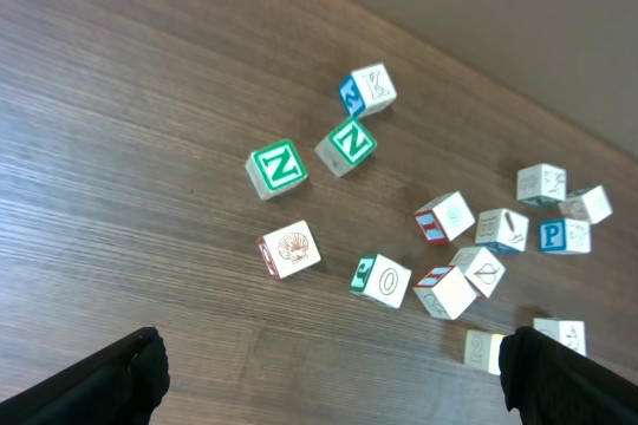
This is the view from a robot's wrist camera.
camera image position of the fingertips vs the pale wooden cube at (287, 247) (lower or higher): lower
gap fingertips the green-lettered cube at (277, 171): 175 millimeters
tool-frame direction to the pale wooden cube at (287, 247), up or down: down
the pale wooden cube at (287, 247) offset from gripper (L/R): left: 33 millimeters
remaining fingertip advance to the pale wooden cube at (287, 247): 143 millimeters
